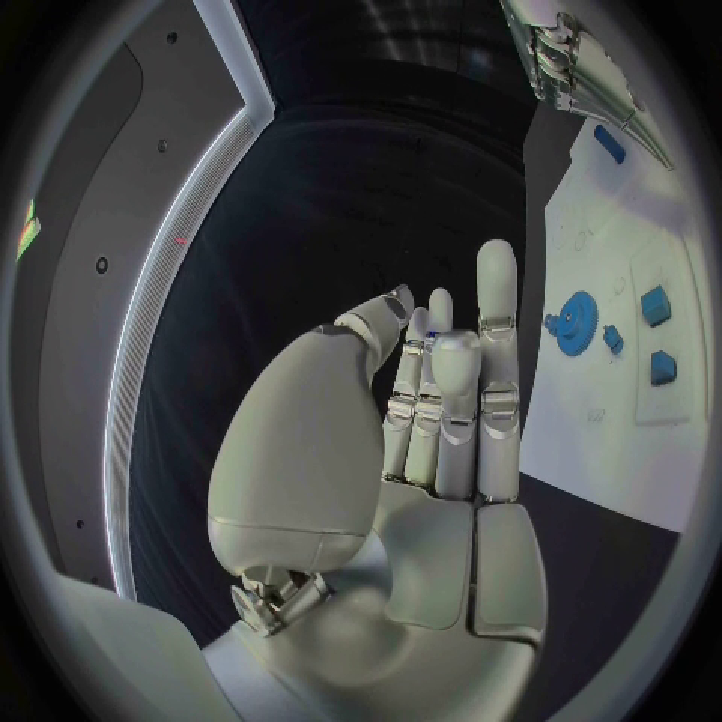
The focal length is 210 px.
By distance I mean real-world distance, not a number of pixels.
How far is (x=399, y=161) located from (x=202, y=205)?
1.17 meters

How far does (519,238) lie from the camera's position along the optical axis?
1.787 feet

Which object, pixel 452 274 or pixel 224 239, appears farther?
pixel 224 239

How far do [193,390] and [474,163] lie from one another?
1439mm

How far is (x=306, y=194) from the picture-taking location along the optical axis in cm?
73.9

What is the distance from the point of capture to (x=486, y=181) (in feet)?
1.99

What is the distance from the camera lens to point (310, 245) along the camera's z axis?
68.8 centimetres

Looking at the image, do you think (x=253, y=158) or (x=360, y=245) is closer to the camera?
(x=360, y=245)

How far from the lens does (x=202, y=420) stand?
675mm

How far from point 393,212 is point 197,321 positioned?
36.41 inches

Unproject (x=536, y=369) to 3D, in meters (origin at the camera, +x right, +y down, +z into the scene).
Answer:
(0.267, 0.008, 0.249)

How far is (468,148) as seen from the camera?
2.120 feet

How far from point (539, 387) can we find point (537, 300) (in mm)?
134

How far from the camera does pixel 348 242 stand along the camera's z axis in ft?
2.16

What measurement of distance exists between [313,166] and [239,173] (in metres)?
0.57

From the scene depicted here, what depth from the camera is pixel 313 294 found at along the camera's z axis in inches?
25.68

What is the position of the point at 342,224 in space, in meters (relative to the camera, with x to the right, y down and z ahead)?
(-0.078, -0.401, 0.677)

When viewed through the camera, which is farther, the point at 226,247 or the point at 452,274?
the point at 226,247

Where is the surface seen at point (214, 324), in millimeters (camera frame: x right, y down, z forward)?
(-639, -132, 733)

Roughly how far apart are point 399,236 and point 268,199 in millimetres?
655

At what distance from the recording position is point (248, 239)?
765mm
